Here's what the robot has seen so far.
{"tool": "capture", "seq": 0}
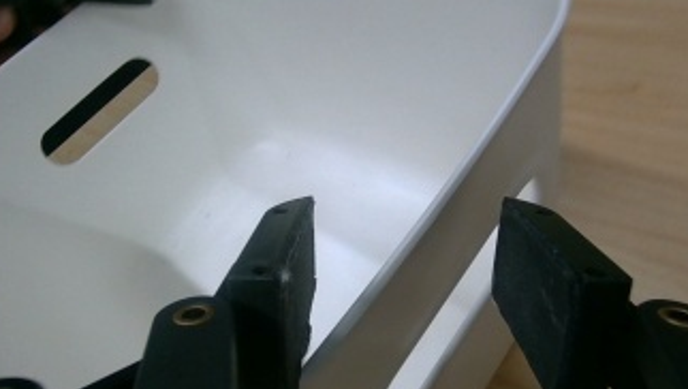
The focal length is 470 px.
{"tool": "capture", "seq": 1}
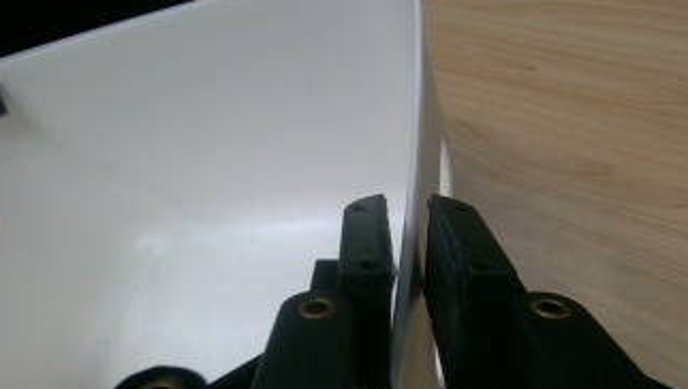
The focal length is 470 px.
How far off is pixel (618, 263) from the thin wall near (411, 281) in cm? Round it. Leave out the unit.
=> 17
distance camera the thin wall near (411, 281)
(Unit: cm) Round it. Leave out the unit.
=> 9
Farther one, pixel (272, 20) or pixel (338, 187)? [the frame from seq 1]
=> pixel (338, 187)
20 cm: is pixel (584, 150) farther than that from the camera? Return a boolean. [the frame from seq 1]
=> True
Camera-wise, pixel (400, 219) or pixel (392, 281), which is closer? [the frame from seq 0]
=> pixel (392, 281)
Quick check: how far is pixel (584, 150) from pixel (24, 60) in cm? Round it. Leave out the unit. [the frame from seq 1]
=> 30
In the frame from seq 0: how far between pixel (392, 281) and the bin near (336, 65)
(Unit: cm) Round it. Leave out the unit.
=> 20
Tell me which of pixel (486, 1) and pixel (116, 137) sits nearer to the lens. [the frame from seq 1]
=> pixel (116, 137)
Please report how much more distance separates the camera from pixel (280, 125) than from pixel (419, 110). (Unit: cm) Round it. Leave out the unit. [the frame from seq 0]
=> 7
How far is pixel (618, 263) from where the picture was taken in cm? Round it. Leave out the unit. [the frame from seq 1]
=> 22
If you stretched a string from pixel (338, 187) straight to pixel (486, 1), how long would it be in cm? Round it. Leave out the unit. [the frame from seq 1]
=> 21
